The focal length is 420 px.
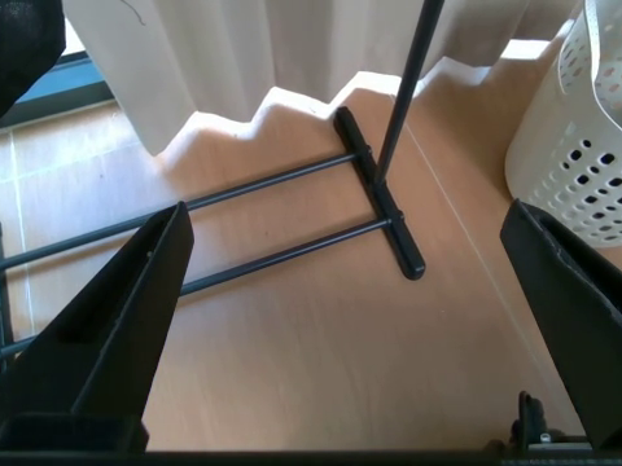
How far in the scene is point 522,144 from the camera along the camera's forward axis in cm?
80.2

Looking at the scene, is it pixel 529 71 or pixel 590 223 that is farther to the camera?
pixel 529 71

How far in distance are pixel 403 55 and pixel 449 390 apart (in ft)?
2.274

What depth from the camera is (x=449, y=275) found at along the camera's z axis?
82.1 centimetres

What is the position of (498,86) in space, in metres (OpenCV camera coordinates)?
(0.460, -0.362, 1.028)

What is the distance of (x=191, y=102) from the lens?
888 millimetres

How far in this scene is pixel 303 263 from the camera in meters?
0.829

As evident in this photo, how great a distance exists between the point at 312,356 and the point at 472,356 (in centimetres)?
28.7

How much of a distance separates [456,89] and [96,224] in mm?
867

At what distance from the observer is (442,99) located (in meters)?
1.010

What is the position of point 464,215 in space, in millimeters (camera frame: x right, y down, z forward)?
(320, -37, 875)

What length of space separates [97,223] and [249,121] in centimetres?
37.7

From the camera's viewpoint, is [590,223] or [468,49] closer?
[590,223]

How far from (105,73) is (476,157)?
74.4 centimetres

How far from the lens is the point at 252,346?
76.2cm

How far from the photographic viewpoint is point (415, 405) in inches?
28.40

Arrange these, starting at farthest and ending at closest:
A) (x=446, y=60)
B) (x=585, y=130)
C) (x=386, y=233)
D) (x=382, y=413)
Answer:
1. (x=446, y=60)
2. (x=386, y=233)
3. (x=382, y=413)
4. (x=585, y=130)

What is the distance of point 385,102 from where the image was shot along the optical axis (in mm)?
1001

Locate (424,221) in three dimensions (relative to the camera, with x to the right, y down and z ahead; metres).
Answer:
(0.234, -0.023, 0.869)

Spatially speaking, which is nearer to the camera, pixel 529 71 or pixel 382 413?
pixel 382 413

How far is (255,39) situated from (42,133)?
0.529m

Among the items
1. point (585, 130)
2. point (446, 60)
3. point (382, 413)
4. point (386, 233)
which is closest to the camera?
point (585, 130)

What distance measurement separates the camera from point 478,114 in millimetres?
989
